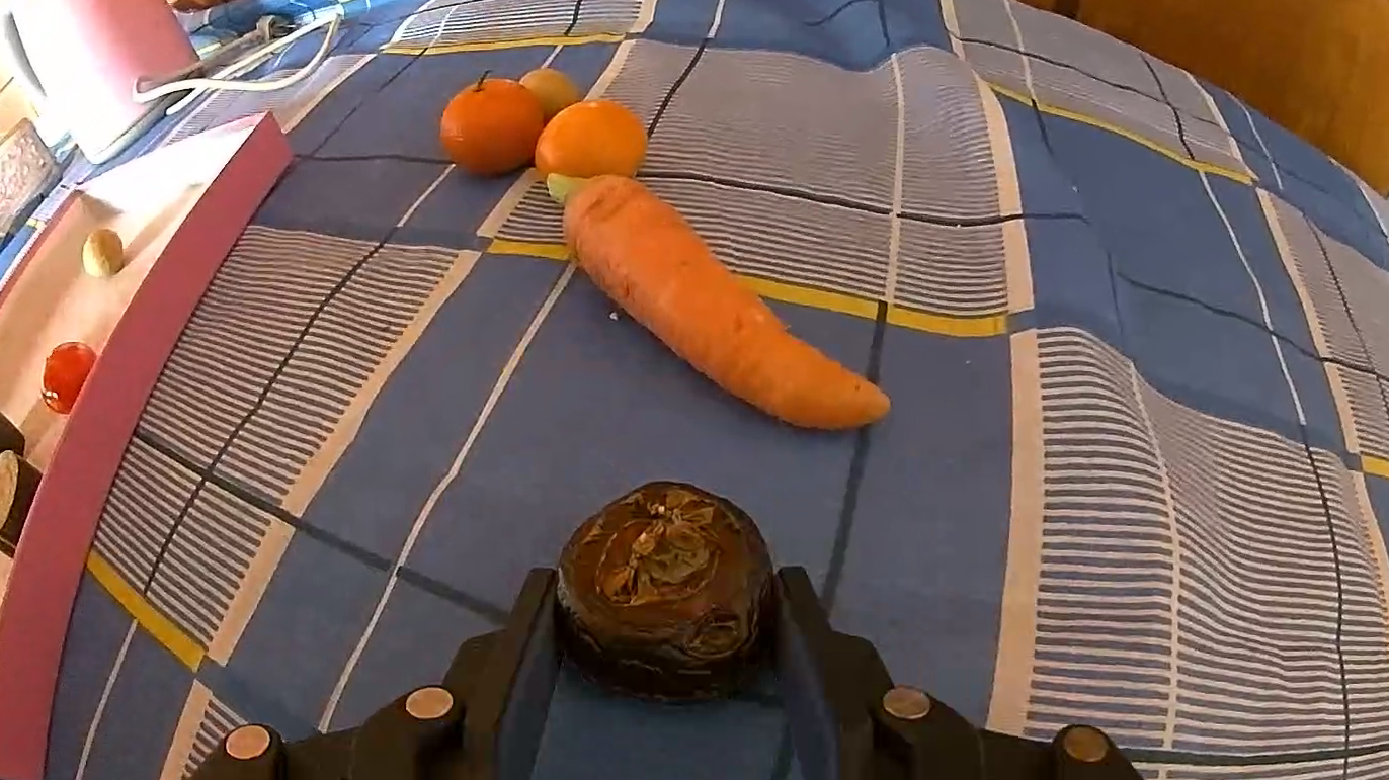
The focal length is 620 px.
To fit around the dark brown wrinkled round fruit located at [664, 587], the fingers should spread 0.038 meters.
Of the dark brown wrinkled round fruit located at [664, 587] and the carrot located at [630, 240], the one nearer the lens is the dark brown wrinkled round fruit.
